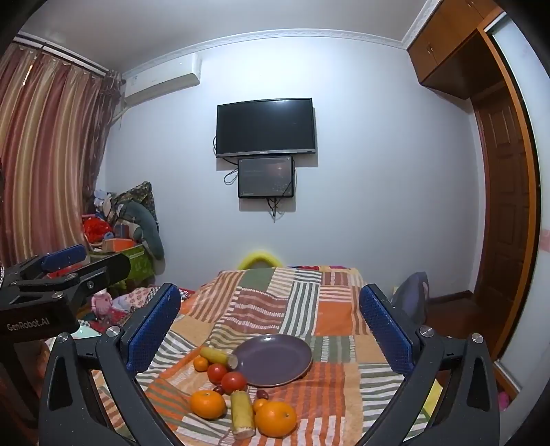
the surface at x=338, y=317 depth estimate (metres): 0.59
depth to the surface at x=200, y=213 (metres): 1.61
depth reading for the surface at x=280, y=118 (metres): 1.38
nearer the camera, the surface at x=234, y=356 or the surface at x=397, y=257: surface at x=234, y=356
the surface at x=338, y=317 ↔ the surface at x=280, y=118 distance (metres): 1.33
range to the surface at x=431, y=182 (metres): 1.33
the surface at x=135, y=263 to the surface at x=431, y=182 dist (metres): 2.47
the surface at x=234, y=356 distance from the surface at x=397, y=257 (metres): 1.51
